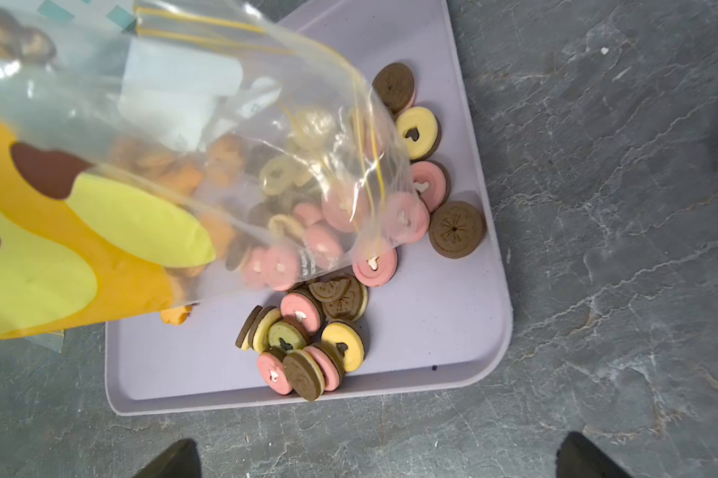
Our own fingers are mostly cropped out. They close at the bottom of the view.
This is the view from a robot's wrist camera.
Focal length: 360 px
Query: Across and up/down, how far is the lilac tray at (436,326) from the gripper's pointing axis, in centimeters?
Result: It's 3.6 cm right and 3.6 cm down in the gripper's frame.
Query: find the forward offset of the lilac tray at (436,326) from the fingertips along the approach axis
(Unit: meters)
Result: 0.110 m in the pointing direction.
